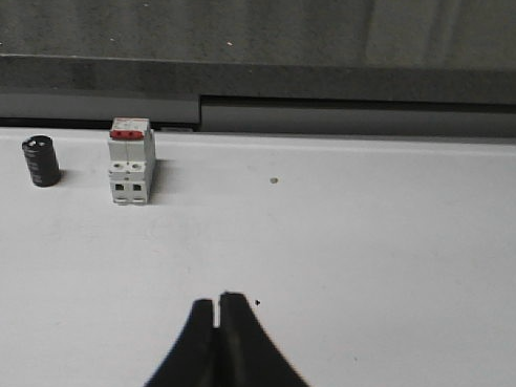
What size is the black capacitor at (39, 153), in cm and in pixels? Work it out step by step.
Real size ≈ 5.3 cm
Edge pixels: (34, 135), (48, 186)
Size in pixels = √((48 − 34)² + (186 − 135)²) = 53 px
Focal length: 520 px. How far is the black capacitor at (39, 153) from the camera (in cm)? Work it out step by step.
Distance = focal length × real size ÷ size in pixels = 520 × 5.3 ÷ 53 = 52.0 cm
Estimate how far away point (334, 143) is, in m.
0.609
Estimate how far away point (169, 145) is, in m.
0.603
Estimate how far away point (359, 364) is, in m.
0.383
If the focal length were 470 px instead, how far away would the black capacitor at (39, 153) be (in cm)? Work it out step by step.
Distance = focal length × real size ÷ size in pixels = 470 × 5.3 ÷ 53 = 47.0 cm
